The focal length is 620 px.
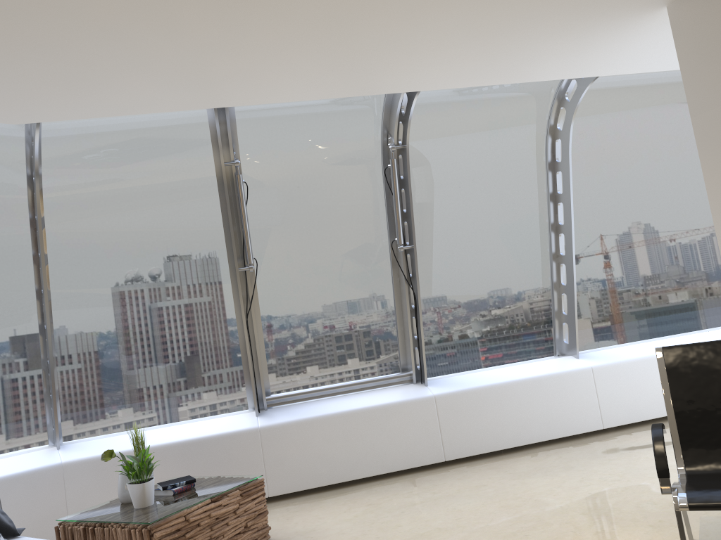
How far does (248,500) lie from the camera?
4.06 metres

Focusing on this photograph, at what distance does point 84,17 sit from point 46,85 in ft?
2.55

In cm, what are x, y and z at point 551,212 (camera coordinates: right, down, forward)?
(184, -55, 602)

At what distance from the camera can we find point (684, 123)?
6.18 meters

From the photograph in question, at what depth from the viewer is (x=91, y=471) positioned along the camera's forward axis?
4930 millimetres

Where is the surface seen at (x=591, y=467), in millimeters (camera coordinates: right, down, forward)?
(1744, 1493, 4721)

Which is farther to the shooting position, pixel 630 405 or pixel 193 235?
pixel 630 405

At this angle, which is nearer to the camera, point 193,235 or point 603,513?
point 603,513

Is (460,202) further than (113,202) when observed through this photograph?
Yes

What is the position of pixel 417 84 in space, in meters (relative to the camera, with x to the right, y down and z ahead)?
(0.40, -1.29, 4.33)

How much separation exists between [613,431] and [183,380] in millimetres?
3981

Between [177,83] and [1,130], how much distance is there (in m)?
1.78

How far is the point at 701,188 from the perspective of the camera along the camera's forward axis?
6.36 meters

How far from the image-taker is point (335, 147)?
545 centimetres

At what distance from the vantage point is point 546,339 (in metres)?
6.25

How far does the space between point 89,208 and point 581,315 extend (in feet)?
15.5

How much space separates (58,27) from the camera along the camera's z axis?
293cm

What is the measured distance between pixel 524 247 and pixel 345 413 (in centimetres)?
236

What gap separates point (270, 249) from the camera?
5.52 m

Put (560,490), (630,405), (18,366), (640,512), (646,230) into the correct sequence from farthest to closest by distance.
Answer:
(646,230)
(630,405)
(18,366)
(560,490)
(640,512)

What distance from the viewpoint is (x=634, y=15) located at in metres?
3.78

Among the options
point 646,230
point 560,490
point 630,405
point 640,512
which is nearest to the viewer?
point 640,512

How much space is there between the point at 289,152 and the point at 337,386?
2.14 m
